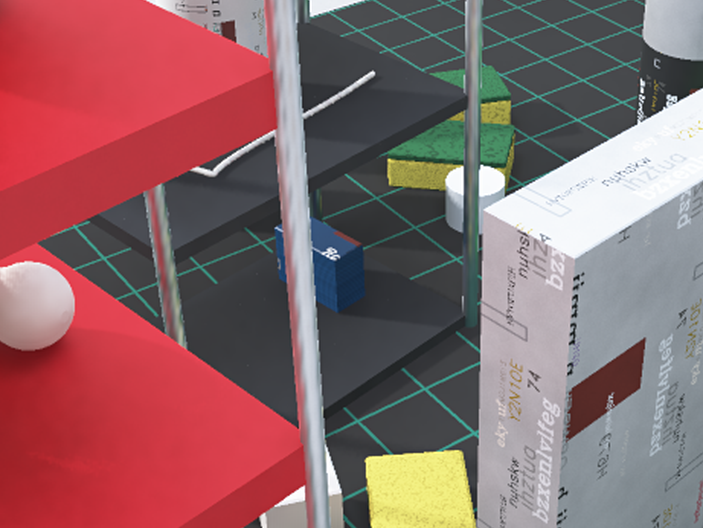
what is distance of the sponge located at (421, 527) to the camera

It's roughly 0.751 m from the lens.

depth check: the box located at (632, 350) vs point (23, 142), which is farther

The box located at (632, 350) is the more distant one.

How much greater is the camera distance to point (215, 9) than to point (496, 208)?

Point (215, 9) is farther by 0.192 m.

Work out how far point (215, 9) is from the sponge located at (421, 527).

roughly 0.318 m

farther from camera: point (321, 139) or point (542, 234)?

I think point (321, 139).

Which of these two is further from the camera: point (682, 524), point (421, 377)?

Point (421, 377) is the farther one.

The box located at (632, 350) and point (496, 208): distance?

Just about 0.100 m.

